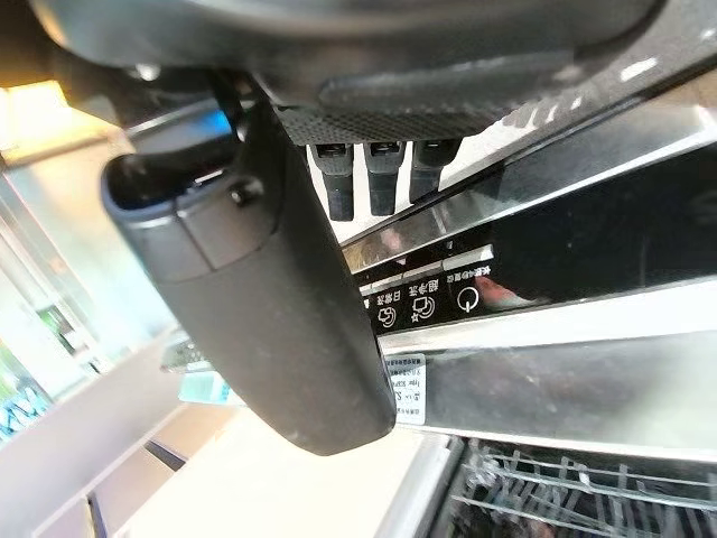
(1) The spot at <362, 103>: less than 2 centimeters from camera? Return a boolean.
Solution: false
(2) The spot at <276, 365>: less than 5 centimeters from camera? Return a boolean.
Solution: false
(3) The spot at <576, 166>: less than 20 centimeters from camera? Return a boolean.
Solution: true
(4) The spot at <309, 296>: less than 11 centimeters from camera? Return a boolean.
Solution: true
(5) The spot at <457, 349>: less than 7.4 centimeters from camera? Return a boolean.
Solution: false
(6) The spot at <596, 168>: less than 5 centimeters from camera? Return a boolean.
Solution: false
